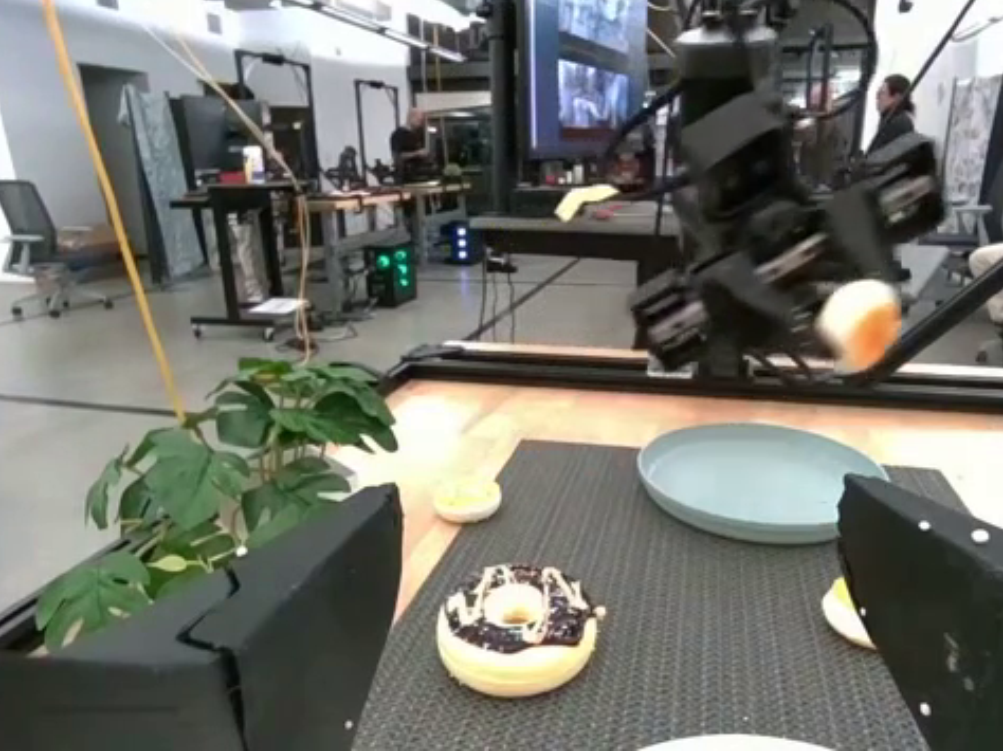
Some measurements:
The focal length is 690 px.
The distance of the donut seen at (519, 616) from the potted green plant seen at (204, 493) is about 6.8 inches.
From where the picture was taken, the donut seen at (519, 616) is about 13.8 inches away.
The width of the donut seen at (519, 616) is 3.2 inches.
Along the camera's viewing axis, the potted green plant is 13.7 inches out.
